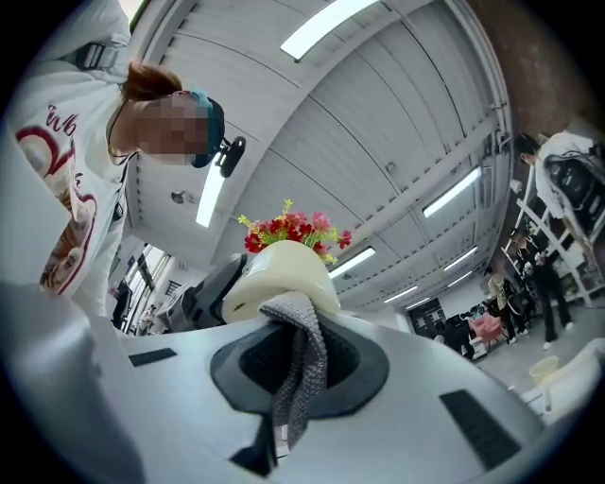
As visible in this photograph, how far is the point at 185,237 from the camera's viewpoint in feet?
8.45

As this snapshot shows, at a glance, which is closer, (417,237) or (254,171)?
(254,171)

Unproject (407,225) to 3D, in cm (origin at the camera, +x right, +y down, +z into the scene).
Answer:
(211.3, -31.8, 254.6)

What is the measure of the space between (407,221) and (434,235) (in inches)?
47.81

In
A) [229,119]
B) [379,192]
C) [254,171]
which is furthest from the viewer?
[379,192]

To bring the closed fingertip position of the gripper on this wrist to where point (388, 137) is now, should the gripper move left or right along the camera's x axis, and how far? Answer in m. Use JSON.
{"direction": "right", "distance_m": 1.076}

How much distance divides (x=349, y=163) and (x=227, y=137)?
1.58 m

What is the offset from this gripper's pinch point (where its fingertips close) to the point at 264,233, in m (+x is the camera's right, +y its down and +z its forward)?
(-0.057, -0.066, 0.115)

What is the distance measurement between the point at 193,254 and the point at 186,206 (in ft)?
4.77

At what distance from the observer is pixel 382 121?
1.30 m

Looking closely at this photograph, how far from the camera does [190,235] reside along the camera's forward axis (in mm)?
2541

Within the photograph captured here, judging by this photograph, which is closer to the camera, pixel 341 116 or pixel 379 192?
pixel 341 116

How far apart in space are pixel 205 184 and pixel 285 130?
1.13 m

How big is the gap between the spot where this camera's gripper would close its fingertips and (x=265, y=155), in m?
1.94

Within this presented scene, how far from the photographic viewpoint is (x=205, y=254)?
2967mm

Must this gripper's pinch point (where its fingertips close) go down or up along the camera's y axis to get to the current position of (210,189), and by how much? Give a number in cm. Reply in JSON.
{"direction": "up", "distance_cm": 67.5}

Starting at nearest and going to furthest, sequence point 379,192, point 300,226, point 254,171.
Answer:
point 300,226 < point 254,171 < point 379,192

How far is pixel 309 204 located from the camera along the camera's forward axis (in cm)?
217.8

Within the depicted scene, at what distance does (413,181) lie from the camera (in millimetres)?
1867

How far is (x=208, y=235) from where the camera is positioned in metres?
2.56

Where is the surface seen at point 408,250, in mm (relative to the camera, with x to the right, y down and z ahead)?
(2641, 229, 3152)

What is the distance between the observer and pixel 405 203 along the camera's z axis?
1955 mm

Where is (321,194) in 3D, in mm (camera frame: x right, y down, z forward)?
(256, -692, 2047)

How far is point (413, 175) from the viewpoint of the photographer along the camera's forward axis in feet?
5.87

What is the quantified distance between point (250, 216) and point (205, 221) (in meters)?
0.71

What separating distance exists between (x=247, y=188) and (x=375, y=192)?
1944 mm

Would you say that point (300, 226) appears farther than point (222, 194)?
No
